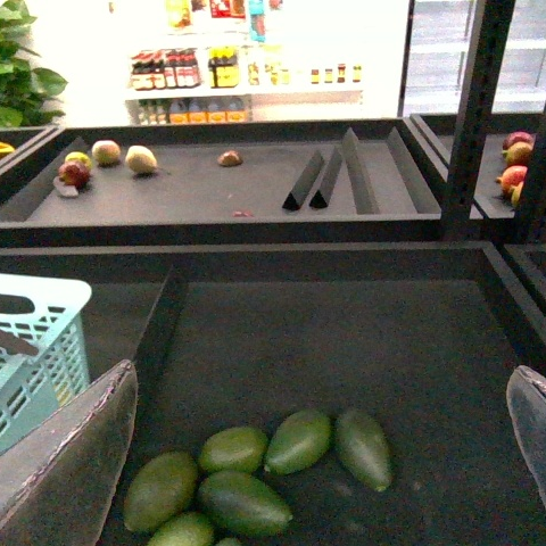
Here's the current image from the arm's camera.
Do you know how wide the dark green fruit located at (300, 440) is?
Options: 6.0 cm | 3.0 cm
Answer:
6.0 cm
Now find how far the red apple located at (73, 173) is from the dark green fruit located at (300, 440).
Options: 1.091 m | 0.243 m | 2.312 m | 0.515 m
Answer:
1.091 m
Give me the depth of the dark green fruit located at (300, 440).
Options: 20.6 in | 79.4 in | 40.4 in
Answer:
20.6 in
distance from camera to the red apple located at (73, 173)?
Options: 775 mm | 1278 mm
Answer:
1278 mm
